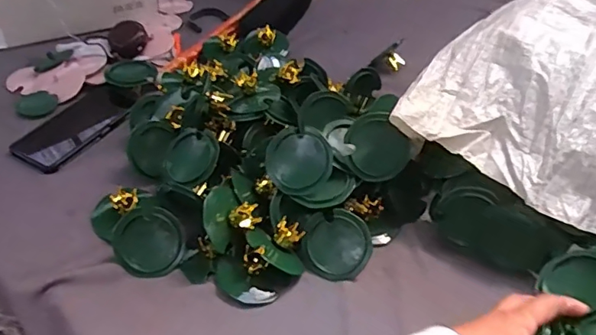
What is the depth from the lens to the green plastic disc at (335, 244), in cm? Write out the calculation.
Edge pixels: (299, 247), (373, 247)
Actual span parallel to the image plane ≈ 7.9 cm
Span in the image = 373 - 299 = 74 px
Focal length ≈ 510 px
Depth = focal length * actual span / span in the image = 510 * 7.9 / 74 = 54.4 cm
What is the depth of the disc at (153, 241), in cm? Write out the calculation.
Edge pixels: (111, 241), (185, 241)
Actual span parallel to the image plane ≈ 8.0 cm
Span in the image = 185 - 111 = 74 px
Depth = focal length * actual span / span in the image = 510 * 8.0 / 74 = 55.1 cm
